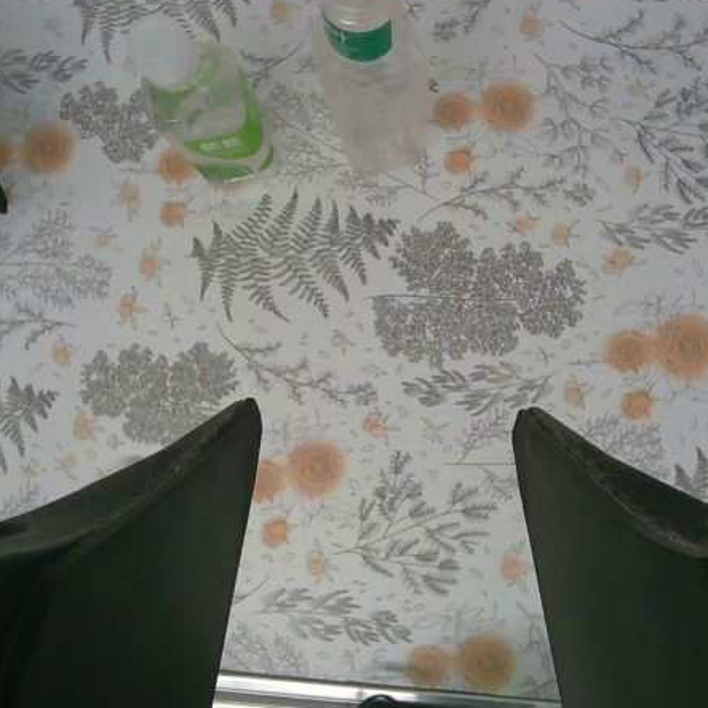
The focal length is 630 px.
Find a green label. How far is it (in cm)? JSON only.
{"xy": [360, 42], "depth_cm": 31.0}
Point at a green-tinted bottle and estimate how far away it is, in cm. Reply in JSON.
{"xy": [205, 106], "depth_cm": 35.9}
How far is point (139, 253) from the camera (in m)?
0.479
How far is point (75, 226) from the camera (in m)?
0.483
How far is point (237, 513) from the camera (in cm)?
12.8
